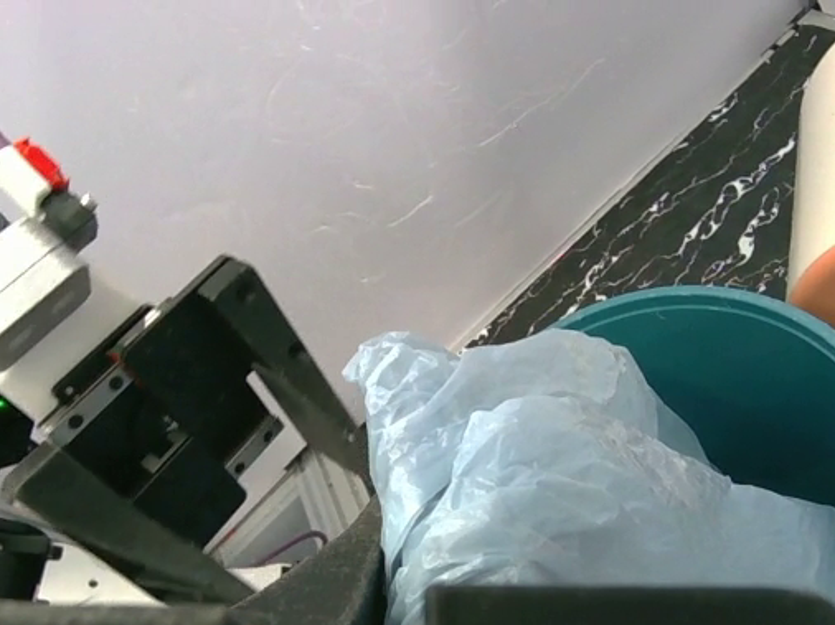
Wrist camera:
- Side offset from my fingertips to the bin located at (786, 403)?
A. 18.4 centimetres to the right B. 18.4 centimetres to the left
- A.
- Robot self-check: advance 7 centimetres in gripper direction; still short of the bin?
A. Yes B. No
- A.
